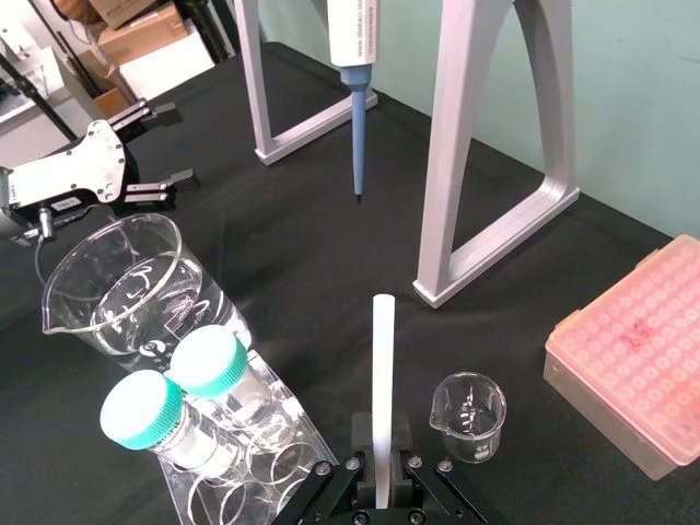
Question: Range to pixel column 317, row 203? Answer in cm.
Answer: 44.2 cm

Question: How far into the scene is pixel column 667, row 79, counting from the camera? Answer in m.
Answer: 0.519 m

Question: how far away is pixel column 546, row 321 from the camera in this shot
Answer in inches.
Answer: 12.0 in

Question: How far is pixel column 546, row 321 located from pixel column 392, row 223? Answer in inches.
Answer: 6.3 in

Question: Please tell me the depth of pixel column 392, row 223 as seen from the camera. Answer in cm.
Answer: 40.0 cm

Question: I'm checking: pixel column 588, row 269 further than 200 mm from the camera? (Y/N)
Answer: Y

